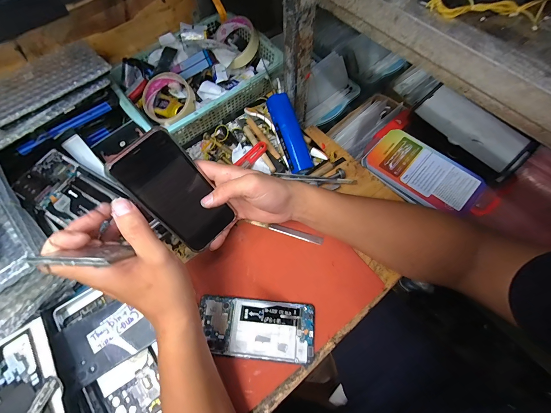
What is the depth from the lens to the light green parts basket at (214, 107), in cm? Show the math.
Edges: (129, 118), (272, 43)
Real size across the line of sight ≈ 28.9 cm
Size in pixels = sqrt((272 - 129)^2 + (118 - 43)^2) = 161 px
Focal length ≈ 260 px
Depth = focal length * real size / size in pixels = 260 * 28.9 / 161 = 46.7 cm
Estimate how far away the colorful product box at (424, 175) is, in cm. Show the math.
Edges: (374, 145), (471, 205)
Real size across the line of sight ≈ 19.7 cm
Size in pixels = sqrt((471 - 374)^2 + (205 - 145)^2) = 114 px
Depth = focal length * real size / size in pixels = 260 * 19.7 / 114 = 44.9 cm
